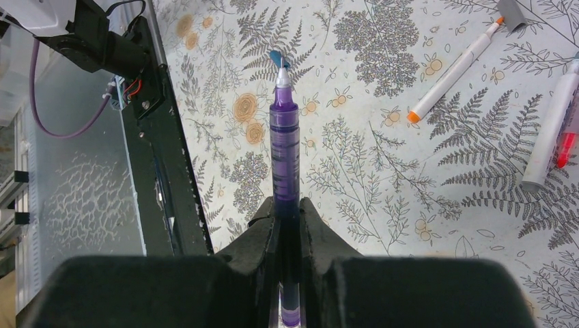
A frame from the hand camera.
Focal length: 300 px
- I want to know how far the spot at x=132, y=141 is from the camera. Roughly is fine.
- 503 mm
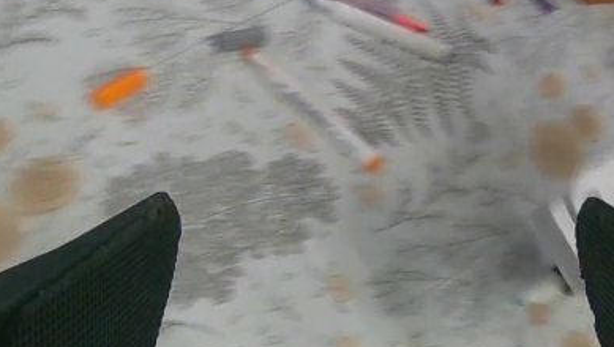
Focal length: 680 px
- I want to know how far the spot at x=226, y=221 is from the camera. Roughly is fine.
- 392 mm
